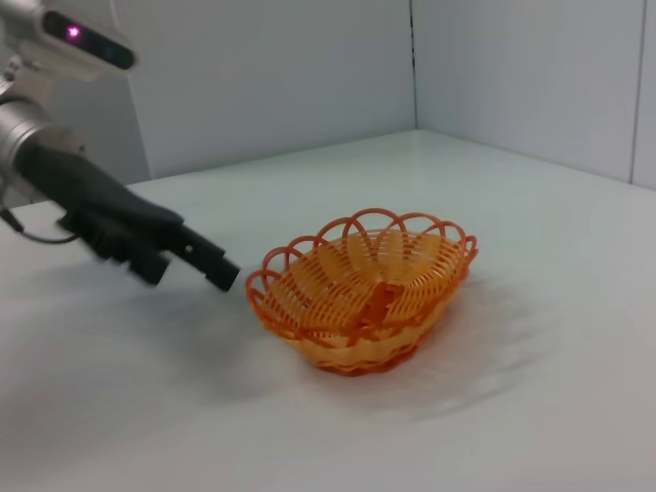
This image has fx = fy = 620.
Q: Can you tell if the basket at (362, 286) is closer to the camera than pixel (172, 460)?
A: no
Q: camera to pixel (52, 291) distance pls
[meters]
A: approx. 0.51m
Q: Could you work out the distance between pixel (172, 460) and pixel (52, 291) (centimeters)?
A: approx. 26cm
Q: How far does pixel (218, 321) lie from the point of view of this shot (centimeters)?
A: approx. 43cm
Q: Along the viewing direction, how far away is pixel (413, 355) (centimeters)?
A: approx. 36cm
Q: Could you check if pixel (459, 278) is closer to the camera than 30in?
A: yes
